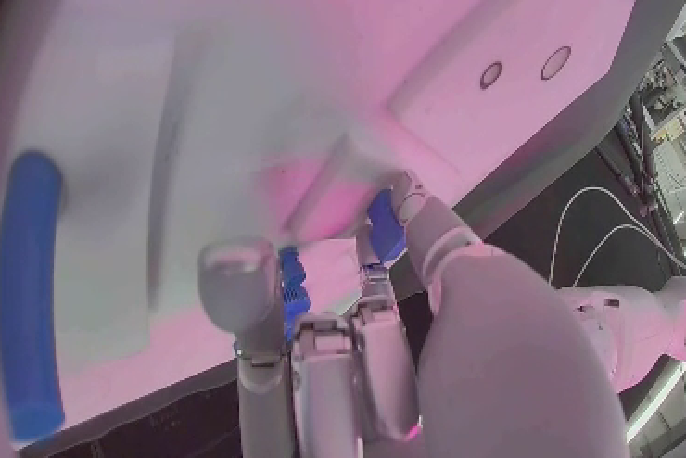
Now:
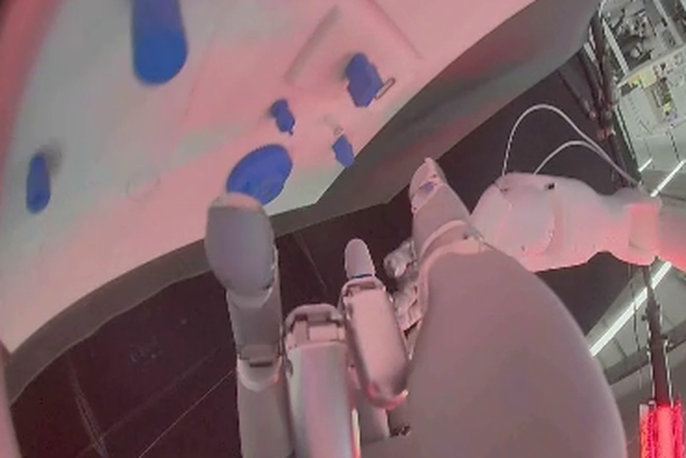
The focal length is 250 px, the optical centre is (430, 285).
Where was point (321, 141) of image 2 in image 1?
[346, 270]
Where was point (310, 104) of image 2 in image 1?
[328, 243]
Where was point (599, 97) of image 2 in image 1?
[640, 170]
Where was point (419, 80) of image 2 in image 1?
[458, 194]
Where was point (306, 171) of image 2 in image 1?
[331, 295]
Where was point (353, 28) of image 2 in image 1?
[373, 160]
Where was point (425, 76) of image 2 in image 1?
[465, 189]
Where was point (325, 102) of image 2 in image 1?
[346, 238]
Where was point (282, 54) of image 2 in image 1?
[279, 203]
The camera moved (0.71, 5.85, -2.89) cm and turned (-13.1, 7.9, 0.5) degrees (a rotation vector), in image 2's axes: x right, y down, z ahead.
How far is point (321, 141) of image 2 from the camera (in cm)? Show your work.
In image 1: (346, 270)
Lens distortion: too large to triangulate
Estimated depth ≈ 22.0 cm
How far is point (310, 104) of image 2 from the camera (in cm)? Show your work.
In image 1: (328, 243)
Lens distortion: too large to triangulate
Estimated depth ≈ 16.2 cm
